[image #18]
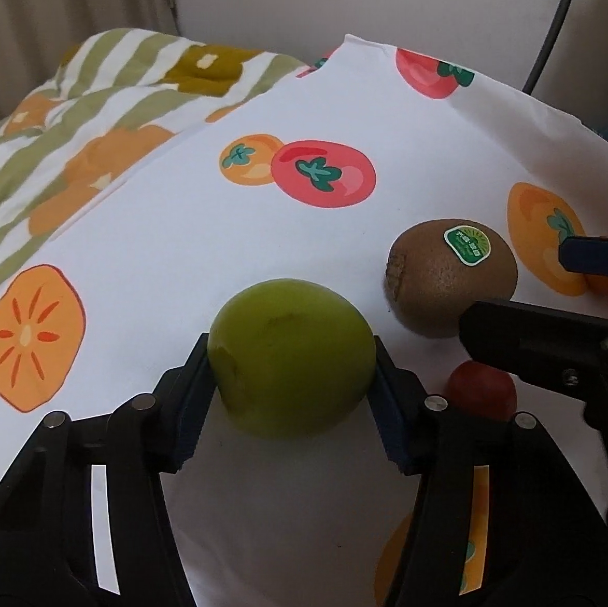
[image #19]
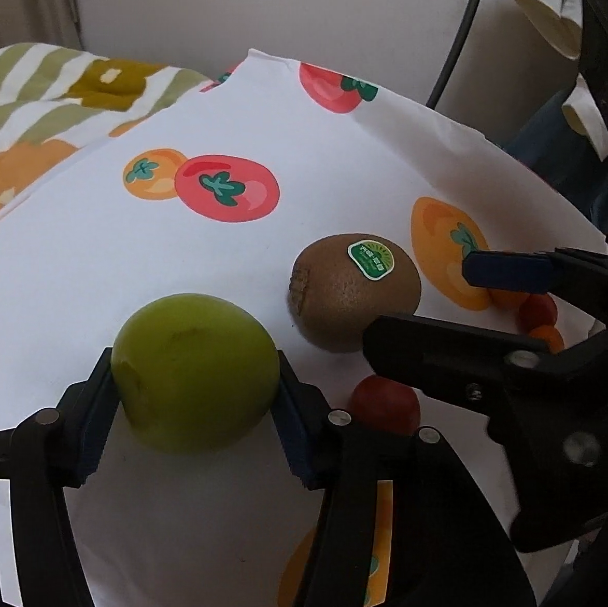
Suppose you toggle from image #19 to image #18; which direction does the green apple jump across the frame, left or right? right
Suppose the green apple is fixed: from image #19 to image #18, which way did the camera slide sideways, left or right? left
